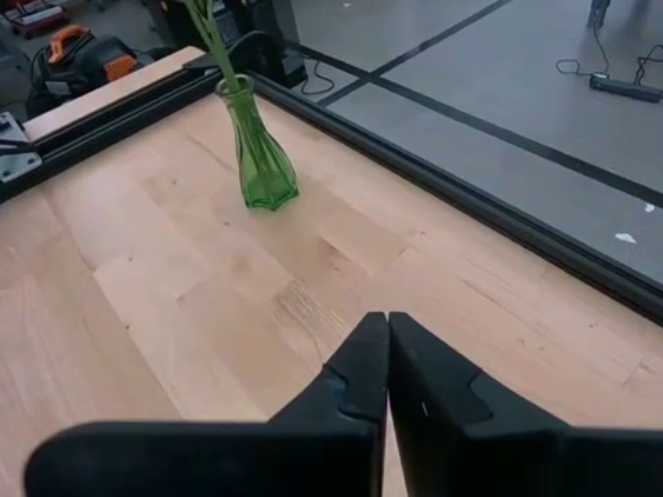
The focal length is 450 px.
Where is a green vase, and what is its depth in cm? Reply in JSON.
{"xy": [267, 173], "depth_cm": 44.5}
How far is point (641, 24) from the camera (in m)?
2.446
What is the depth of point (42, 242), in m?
0.481
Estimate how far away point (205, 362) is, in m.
0.358
